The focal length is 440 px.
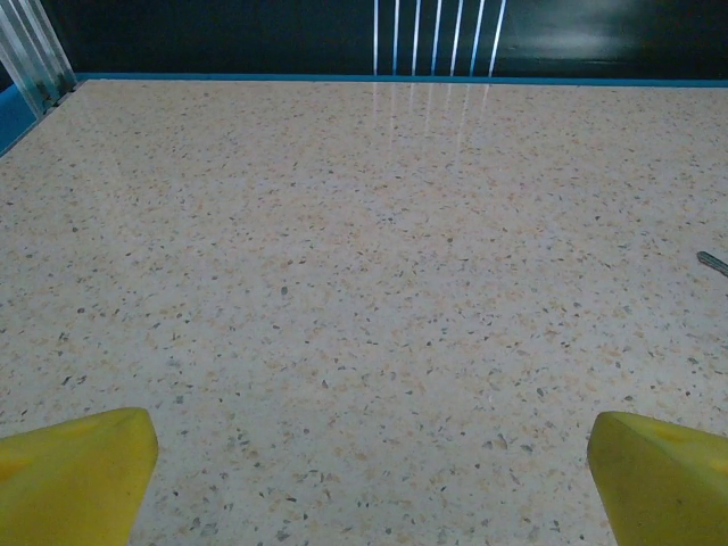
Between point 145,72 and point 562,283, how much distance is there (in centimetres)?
43.6

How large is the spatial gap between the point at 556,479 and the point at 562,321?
0.248 ft

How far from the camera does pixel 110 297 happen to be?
22.0 centimetres

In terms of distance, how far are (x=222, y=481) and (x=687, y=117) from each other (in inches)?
16.13

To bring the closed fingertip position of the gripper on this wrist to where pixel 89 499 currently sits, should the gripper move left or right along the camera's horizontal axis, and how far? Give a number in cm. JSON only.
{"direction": "left", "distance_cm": 4.8}

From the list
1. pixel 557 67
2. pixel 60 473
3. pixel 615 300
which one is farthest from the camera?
pixel 557 67

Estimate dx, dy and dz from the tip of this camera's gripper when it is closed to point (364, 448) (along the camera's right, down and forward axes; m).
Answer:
(-0.001, 0.033, 0.075)

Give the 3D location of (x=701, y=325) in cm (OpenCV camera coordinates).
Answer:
(15.9, 2.5, 20.6)

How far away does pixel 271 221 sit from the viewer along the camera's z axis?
0.851 feet

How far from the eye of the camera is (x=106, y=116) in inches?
13.75

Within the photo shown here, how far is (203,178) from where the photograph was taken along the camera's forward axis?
0.291 meters

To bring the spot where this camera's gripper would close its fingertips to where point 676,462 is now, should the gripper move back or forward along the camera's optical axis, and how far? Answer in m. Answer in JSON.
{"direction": "back", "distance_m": 0.024}

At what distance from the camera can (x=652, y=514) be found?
0.244 feet

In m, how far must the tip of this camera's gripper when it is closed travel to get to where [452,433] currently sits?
0.090

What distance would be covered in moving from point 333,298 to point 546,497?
0.122 meters

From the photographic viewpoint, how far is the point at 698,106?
357mm

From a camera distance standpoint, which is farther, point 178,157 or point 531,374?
point 178,157

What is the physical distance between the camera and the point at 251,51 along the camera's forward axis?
0.419 m

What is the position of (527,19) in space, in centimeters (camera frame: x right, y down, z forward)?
(14.5, -22.4, 39.0)

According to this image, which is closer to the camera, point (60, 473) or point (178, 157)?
point (60, 473)

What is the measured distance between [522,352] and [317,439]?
3.82 inches

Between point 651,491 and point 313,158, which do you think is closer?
point 651,491

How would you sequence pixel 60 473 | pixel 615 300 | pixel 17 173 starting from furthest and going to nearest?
1. pixel 17 173
2. pixel 615 300
3. pixel 60 473

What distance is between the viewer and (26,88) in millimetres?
411

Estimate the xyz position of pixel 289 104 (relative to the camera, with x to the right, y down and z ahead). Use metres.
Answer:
(-0.061, -0.138, 0.362)

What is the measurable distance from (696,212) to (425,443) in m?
0.226

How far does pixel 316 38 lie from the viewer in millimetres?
408
